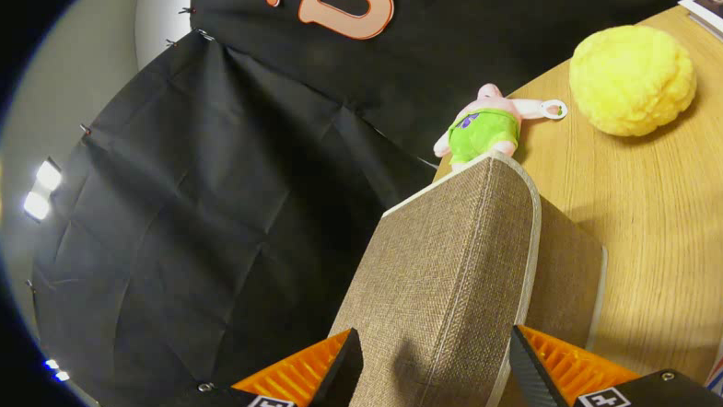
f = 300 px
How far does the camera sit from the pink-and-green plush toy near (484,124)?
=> About 45.3 cm
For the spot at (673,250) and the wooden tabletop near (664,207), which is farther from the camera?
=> The wooden tabletop near (664,207)
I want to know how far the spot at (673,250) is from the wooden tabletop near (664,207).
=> About 5.4 cm
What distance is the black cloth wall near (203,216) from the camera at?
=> About 91.6 cm
